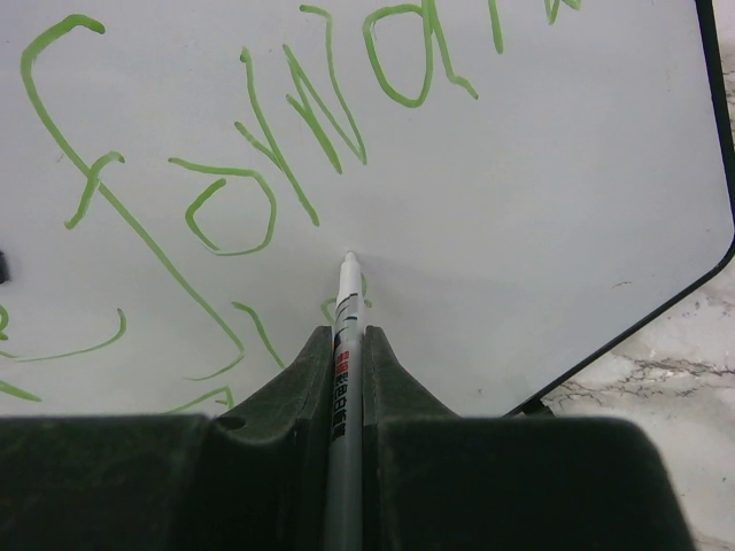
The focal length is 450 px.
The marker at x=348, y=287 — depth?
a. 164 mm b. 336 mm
a

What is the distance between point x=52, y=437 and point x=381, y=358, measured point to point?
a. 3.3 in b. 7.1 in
a

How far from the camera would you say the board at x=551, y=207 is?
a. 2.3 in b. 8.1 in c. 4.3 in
b

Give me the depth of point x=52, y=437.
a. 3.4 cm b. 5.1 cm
a

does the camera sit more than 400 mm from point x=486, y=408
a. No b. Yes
a

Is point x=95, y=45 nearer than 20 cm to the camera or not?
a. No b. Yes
b

